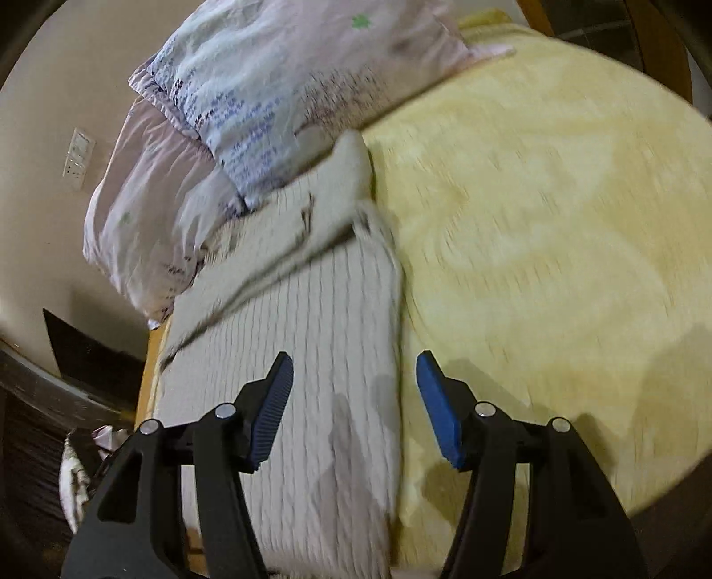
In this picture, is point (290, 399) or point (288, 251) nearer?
point (290, 399)

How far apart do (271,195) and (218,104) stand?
168 millimetres

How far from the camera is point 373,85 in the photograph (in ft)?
0.87

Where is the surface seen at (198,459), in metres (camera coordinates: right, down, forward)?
(-0.041, 0.044, 0.053)

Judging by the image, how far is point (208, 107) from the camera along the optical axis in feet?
0.96

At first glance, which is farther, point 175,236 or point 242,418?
point 175,236

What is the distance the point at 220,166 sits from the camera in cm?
39.7

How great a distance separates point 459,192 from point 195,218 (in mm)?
440

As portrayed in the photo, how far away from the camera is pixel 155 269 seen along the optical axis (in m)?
0.47

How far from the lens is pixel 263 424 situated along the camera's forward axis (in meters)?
0.08

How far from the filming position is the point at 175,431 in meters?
0.07

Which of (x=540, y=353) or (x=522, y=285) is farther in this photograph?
(x=522, y=285)

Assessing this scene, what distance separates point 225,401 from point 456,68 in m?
0.48

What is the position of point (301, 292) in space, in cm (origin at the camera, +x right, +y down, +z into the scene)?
(-4.6, 0.1, 23.1)

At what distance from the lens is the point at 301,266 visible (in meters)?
0.25

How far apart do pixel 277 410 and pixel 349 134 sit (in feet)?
0.92

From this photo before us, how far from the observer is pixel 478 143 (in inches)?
7.36

